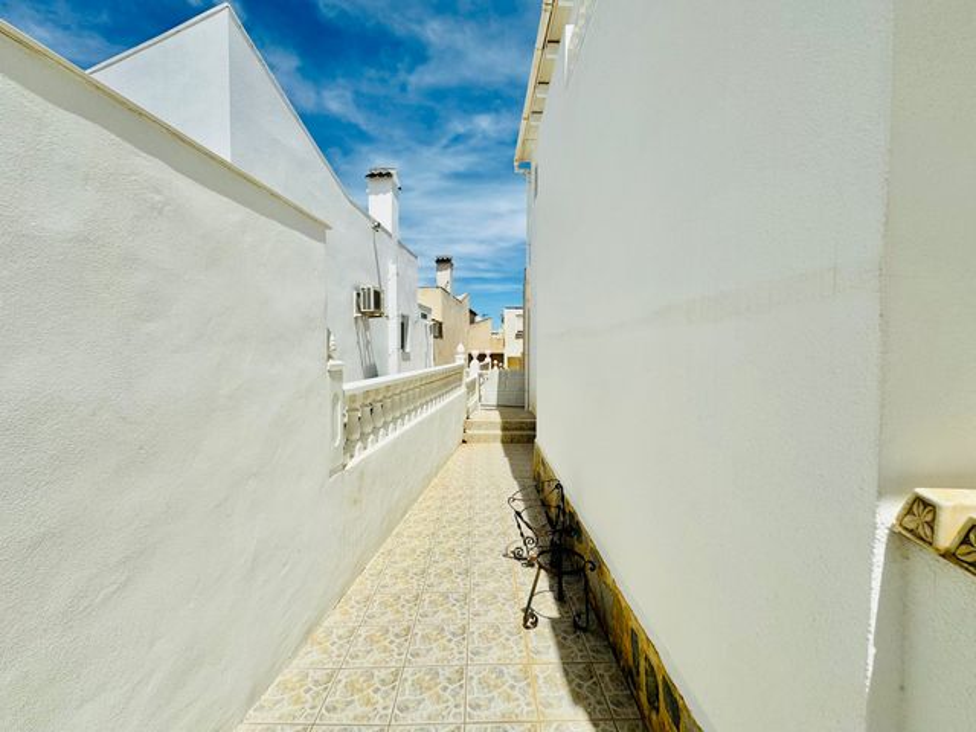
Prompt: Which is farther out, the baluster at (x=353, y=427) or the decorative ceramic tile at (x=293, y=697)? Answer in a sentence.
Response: Comparing the baluster at (x=353, y=427) with the decorative ceramic tile at (x=293, y=697), the object at greater depth is the baluster.

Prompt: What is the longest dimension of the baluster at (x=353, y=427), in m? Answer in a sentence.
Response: The actual length of the baluster at (x=353, y=427) is close to 0.43 metres.

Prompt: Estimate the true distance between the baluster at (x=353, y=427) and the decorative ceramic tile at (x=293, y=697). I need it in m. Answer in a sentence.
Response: The straight-line distance between the baluster at (x=353, y=427) and the decorative ceramic tile at (x=293, y=697) is 1.42 metres.

